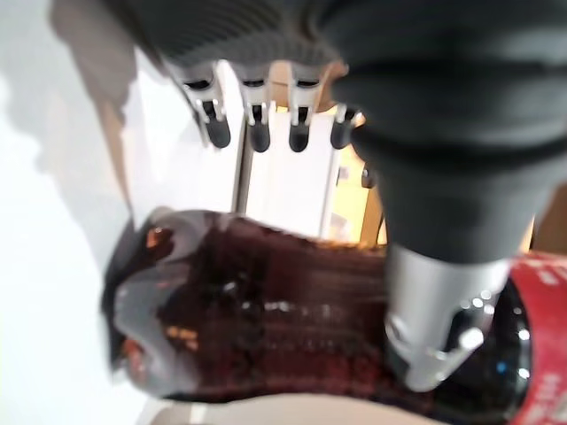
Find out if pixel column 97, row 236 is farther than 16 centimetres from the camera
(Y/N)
N
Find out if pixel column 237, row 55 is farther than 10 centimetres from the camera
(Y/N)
N
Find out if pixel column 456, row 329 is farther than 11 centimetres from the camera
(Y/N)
N
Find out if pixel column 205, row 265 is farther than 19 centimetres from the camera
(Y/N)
N
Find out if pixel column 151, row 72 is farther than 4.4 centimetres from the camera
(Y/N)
Y
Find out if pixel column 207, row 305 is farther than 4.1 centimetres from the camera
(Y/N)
Y
